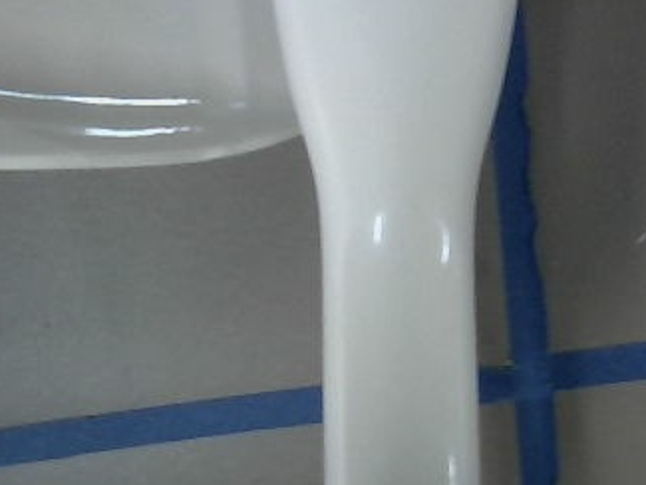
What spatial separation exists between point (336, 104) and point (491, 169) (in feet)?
0.33

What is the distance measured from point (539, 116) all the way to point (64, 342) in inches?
5.09

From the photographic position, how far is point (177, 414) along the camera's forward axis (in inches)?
9.17

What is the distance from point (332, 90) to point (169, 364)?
117mm

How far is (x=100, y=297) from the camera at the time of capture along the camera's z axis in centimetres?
22.8

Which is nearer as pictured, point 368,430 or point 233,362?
point 368,430

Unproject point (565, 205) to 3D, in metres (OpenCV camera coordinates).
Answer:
(0.060, -0.009, 0.229)

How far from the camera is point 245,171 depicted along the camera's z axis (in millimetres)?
224

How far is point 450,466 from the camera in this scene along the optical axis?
130mm

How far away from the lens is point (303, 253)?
8.97 inches

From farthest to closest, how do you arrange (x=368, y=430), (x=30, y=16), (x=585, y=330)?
(x=585, y=330) → (x=30, y=16) → (x=368, y=430)

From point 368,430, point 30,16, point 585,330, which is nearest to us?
point 368,430

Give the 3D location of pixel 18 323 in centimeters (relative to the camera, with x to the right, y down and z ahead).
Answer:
(-7.5, 2.0, 22.8)

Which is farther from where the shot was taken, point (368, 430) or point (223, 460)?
point (223, 460)

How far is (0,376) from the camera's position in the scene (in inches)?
9.05

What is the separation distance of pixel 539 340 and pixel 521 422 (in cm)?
2.2

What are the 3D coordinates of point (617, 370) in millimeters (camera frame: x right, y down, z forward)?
(76, 33, 236)

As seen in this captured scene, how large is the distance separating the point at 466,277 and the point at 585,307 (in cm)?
10.9

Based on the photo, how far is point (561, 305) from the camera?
233mm

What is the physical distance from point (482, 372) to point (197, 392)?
2.85 inches

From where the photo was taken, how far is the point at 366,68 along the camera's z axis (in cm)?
13.2

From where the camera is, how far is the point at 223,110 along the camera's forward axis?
0.22 metres

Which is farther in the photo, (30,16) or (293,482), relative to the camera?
(293,482)
